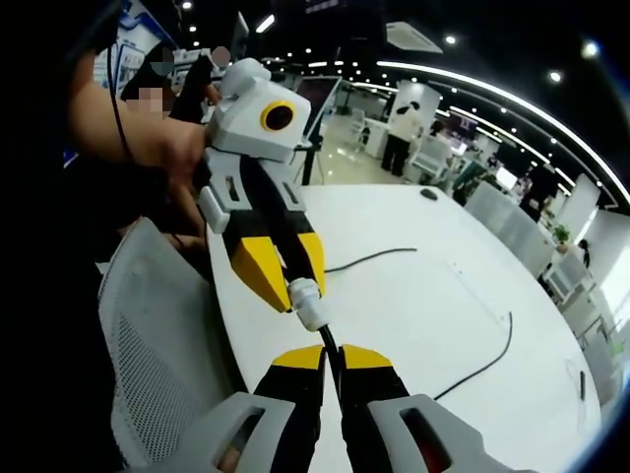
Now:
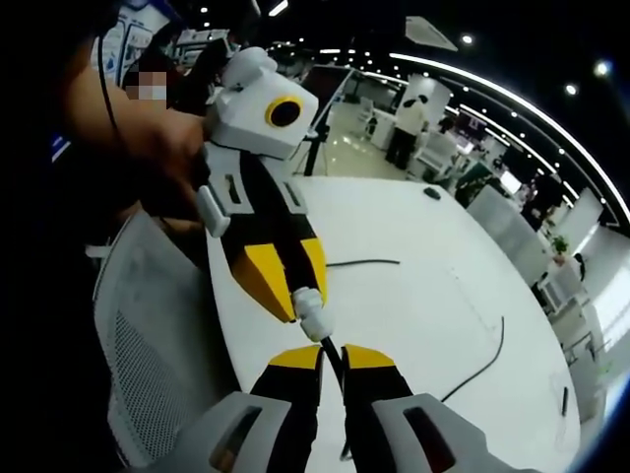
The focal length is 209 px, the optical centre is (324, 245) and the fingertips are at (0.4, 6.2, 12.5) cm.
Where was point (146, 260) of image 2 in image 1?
[150, 263]
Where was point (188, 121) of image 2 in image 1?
[190, 129]
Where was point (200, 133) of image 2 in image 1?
[202, 140]
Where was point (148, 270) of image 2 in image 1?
[152, 273]
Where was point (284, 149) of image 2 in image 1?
[281, 151]
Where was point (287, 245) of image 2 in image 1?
[284, 239]
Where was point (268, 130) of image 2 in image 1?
[264, 134]
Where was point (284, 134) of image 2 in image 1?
[280, 137]
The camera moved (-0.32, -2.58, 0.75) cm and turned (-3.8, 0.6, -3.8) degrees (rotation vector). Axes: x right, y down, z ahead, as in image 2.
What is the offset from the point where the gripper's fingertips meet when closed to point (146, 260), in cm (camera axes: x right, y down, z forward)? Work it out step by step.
In image 1: (150, 263)
Lens distortion: too large to triangulate
Depth by eye ≈ 20.6 cm
Right of the camera ≈ -24.2 cm
Down from the camera ≈ 2.1 cm
Offset = (right, down, depth) - fingertips = (-24.2, 2.1, 20.6) - (0.4, 6.2, 12.5) = (-24.6, -4.1, 8.1) cm
Would the fingertips close on that exact spot? no
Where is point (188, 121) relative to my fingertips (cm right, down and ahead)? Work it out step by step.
In image 1: (190, 129)
Lens distortion: too large to triangulate
Depth by eye ≈ 13.6 cm
Right of the camera ≈ -12.4 cm
Down from the camera ≈ -11.3 cm
Offset = (right, down, depth) - fingertips = (-12.4, -11.3, 13.6) - (0.4, 6.2, 12.5) = (-12.8, -17.5, 1.1) cm
Would the fingertips close on that exact spot? no
